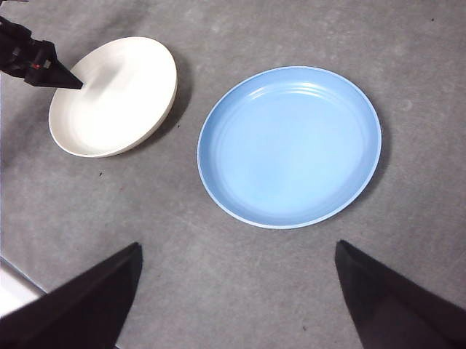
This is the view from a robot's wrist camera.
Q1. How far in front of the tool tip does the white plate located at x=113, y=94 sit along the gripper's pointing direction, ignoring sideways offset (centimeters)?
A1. Approximately 39.5 centimeters.

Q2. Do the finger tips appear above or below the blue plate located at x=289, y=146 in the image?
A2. Below.

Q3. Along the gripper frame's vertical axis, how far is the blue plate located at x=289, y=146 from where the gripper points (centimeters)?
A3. Down 3.6 centimeters.

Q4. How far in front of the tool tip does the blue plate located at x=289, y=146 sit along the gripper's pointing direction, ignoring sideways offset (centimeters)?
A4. Approximately 26.0 centimeters.

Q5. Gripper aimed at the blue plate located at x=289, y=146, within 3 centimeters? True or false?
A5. False.

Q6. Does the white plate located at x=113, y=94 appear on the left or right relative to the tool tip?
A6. Left.

